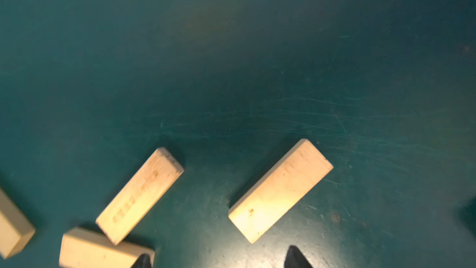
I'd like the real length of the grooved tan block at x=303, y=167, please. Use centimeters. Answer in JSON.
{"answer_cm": 7.4}
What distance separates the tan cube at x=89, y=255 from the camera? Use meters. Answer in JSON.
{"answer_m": 0.171}
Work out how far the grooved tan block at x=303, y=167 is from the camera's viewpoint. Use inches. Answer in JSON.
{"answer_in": 5.7}
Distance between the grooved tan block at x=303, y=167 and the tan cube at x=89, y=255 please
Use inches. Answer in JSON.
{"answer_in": 6.9}
